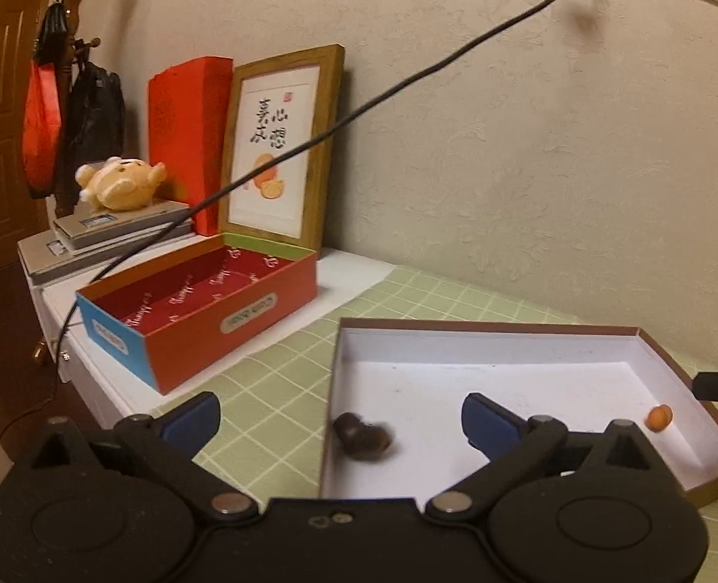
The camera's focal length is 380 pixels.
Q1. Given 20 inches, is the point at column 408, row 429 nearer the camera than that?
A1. Yes.

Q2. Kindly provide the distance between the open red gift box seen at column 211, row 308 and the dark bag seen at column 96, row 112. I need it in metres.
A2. 0.952 metres.

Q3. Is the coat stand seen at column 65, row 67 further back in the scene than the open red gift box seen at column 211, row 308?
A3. Yes.

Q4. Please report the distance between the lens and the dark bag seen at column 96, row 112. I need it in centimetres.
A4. 79.3 centimetres.

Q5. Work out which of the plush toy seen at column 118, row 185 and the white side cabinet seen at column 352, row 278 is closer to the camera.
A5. The white side cabinet.

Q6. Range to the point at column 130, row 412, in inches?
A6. 10.4 inches.

